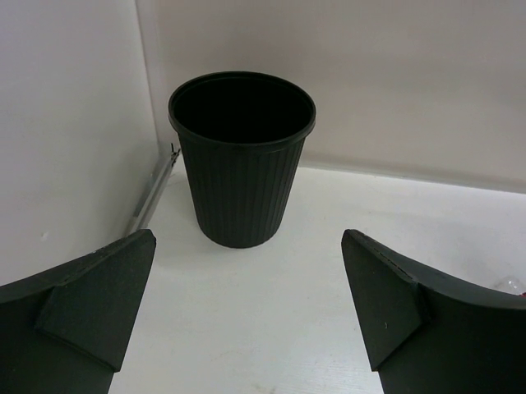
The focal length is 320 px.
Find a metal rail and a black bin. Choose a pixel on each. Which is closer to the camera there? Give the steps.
Metal rail: at (152, 201), depth ≈ 75.3 cm
Black bin: at (243, 156), depth ≈ 45.2 cm
Depths: 45.2 < 75.3
Closer: black bin
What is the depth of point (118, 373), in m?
0.11
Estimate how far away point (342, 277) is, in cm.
61.7
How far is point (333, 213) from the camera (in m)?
0.73
